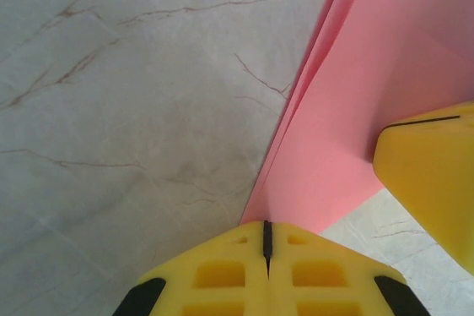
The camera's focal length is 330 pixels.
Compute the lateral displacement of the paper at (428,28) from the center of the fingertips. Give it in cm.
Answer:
Estimate: 5.2 centimeters to the right.
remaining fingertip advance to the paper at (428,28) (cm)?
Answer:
The paper at (428,28): 4.0 centimeters.
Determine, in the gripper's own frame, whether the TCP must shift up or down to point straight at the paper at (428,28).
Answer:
Shift up.
